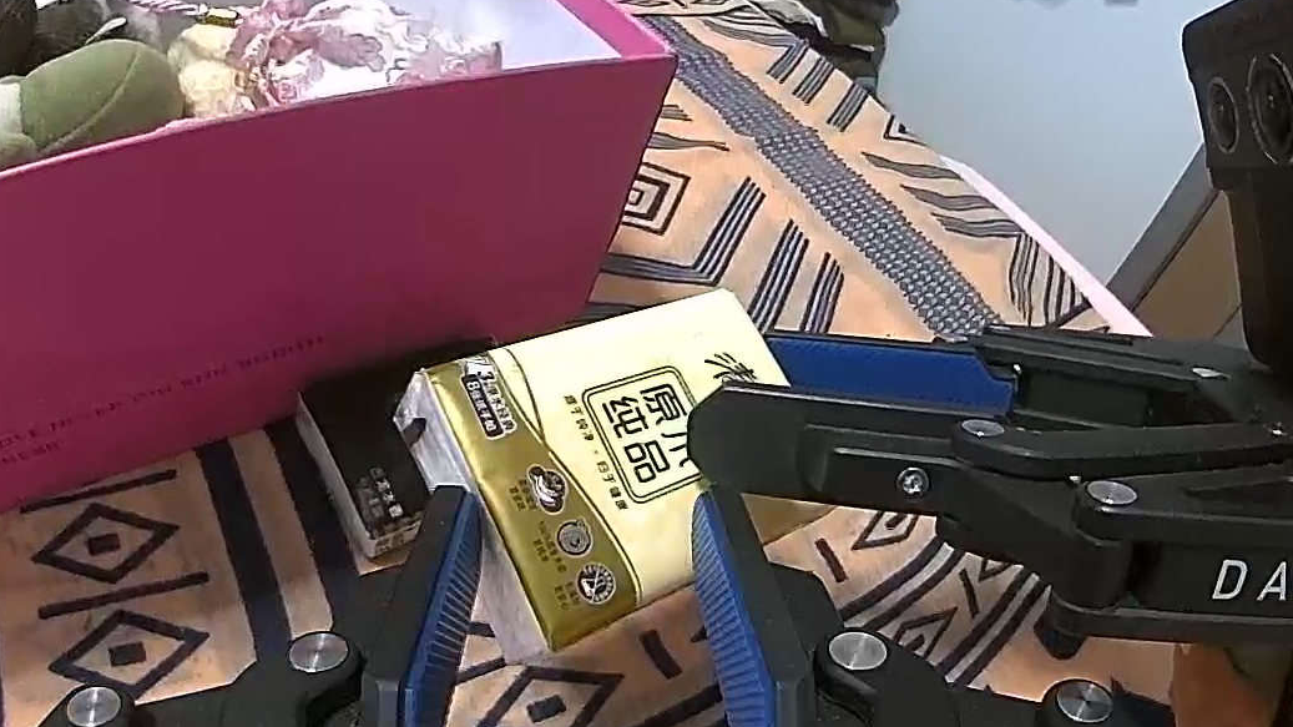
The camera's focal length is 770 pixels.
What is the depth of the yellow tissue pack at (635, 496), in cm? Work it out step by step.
Real size: about 5.0 cm
Edge pixels: (559, 332), (678, 589)
Size in pixels = sqrt((678 - 559)^2 + (589 - 332)^2) = 283 px
Depth = focal length * real size / size in pixels = 770 * 5.0 / 283 = 13.6 cm
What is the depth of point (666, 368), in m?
0.145
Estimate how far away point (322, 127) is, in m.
0.150
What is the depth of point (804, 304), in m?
0.313
